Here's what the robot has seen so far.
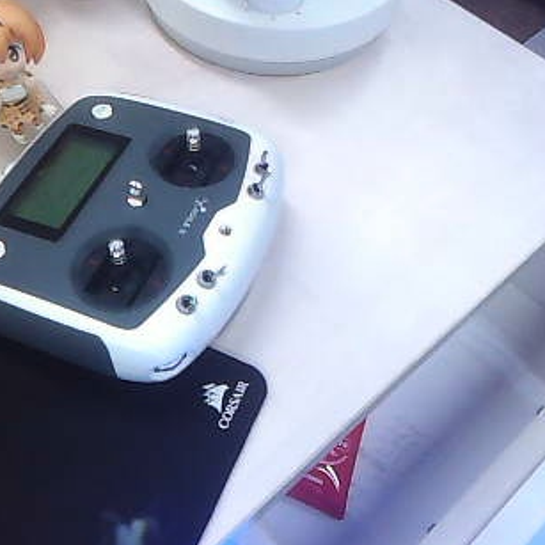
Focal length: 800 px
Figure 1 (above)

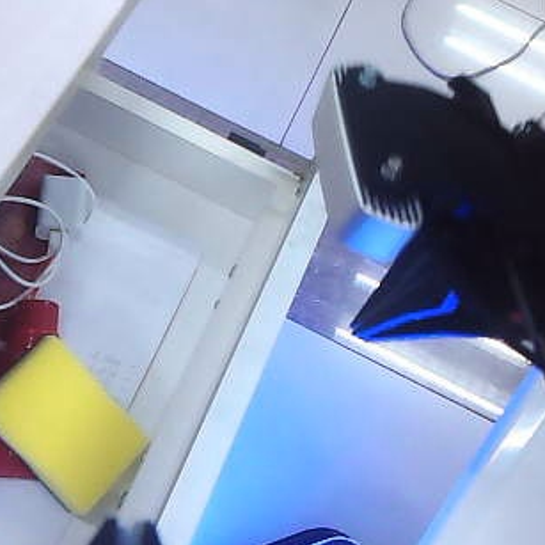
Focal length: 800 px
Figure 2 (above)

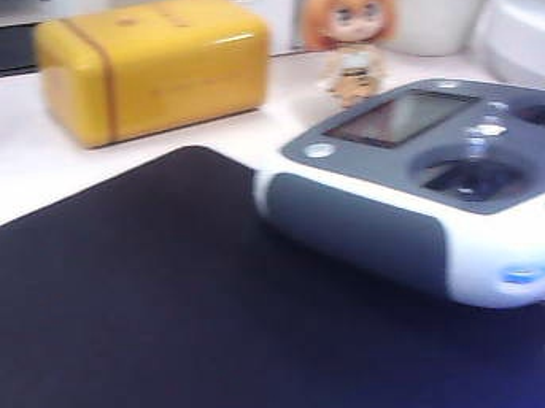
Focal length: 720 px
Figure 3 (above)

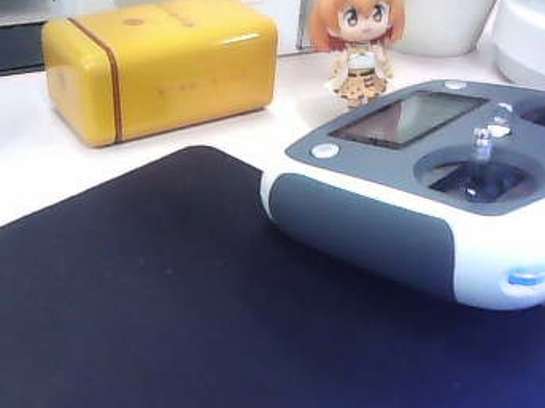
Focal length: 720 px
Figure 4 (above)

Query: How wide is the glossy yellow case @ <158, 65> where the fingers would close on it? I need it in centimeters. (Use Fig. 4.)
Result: ~8.8cm
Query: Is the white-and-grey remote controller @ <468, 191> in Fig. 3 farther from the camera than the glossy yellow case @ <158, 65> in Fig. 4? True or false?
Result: False
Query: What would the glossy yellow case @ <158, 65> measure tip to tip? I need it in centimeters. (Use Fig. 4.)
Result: ~15.5cm
